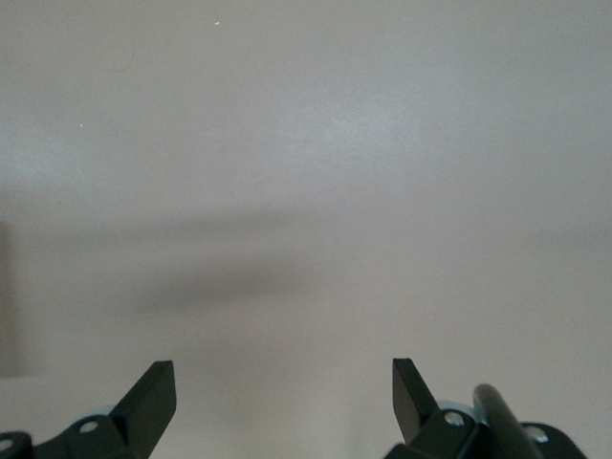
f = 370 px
The distance between the lens and point (61, 319) is 57.8 cm.
Comparing point (543, 410) with point (407, 48), the object at greater depth is point (543, 410).
In camera coordinates, point (295, 249) has a depth of 56.7 cm.
The vector from point (587, 406) to point (295, 249) has a length of 56.3 cm.
The distance from point (407, 48) to point (432, 309) is 39.3 cm.
The z-distance from the camera to point (432, 309) is 58.7 cm.
The straight-line distance between point (61, 319) and point (118, 301) is 9.6 cm.
Point (587, 406) sits 62.1 cm from the camera.
